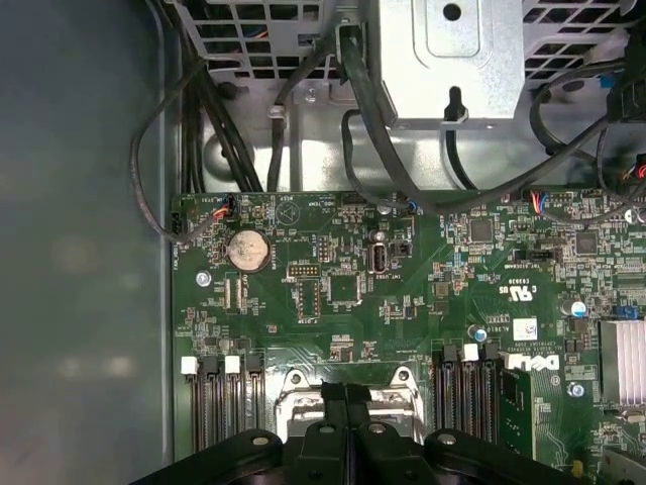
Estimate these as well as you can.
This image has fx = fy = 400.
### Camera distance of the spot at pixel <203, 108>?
22.5 centimetres

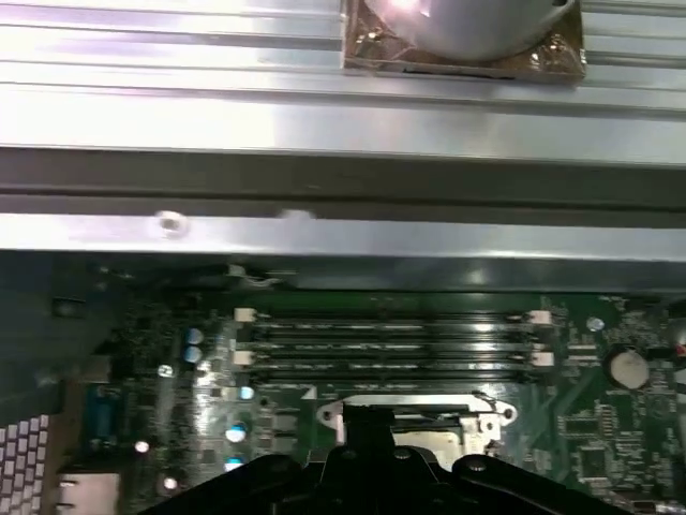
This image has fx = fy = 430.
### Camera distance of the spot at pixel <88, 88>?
25.2 centimetres

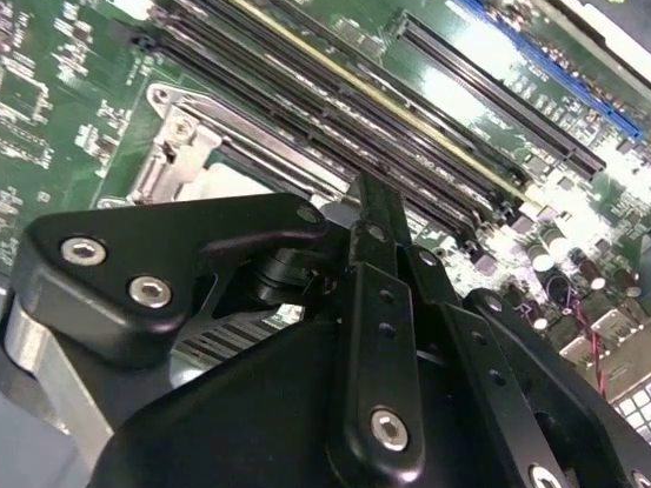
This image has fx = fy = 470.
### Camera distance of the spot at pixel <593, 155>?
16.2 centimetres

